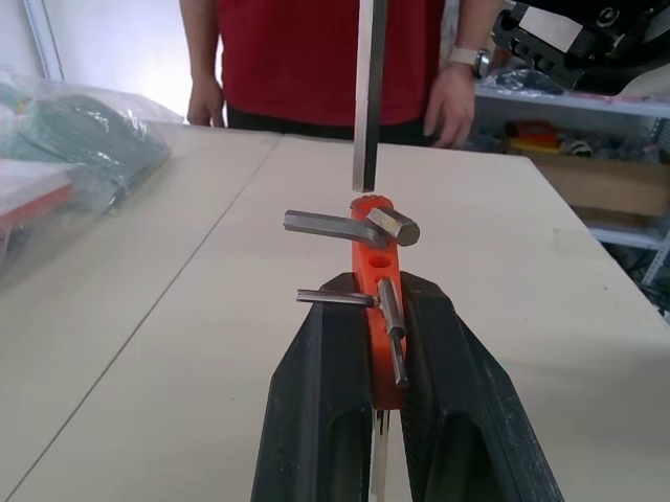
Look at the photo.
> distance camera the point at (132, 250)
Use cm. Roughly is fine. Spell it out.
Thirty-four centimetres.
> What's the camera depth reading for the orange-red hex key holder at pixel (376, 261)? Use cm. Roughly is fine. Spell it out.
Eight centimetres.
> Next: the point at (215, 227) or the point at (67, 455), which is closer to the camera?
The point at (67, 455).
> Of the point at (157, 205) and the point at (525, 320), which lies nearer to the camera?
The point at (525, 320).
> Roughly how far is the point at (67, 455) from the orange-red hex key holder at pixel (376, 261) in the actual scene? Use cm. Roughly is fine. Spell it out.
Twenty centimetres.
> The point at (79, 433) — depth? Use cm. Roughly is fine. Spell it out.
Twenty centimetres.
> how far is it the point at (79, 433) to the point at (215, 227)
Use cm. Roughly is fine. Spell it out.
Twenty-one centimetres.
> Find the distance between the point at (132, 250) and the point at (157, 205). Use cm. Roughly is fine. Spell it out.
Eight centimetres.
